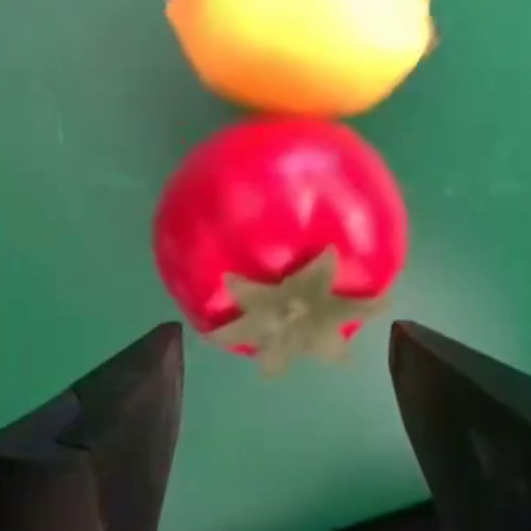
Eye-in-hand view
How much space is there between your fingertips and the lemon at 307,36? about 7.2 centimeters
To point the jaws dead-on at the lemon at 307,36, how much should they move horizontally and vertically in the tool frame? 0.4 centimeters to the right / 6.1 centimeters up
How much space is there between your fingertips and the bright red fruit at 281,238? about 2.4 centimeters
